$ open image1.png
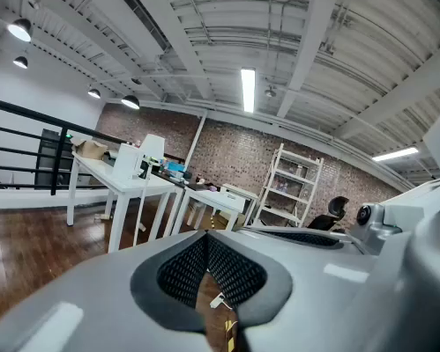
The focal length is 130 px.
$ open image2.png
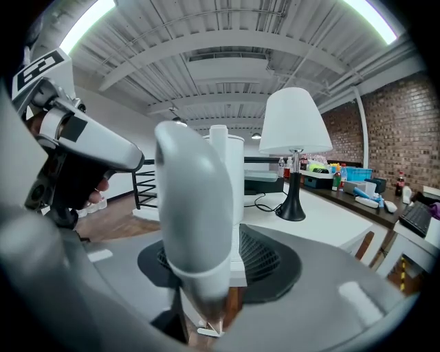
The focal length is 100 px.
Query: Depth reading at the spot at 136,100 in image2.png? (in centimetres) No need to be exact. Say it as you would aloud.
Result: Two hundred thirty-nine centimetres.
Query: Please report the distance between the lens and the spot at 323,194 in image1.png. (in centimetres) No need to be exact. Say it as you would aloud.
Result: Three hundred twelve centimetres.
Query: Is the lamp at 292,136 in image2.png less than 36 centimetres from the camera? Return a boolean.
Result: True
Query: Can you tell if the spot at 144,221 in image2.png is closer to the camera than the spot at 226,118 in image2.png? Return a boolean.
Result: True
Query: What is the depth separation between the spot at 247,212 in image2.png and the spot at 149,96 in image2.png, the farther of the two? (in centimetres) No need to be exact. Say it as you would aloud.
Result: Two hundred nine centimetres.
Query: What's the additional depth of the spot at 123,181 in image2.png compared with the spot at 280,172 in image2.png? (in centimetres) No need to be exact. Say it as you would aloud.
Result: One hundred thirty-five centimetres.
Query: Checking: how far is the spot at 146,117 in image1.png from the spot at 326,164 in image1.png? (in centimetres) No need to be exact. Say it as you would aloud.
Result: Five hundred seventy-eight centimetres.
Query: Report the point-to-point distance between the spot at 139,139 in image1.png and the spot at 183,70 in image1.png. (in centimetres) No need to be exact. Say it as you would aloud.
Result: Two hundred eighty centimetres.
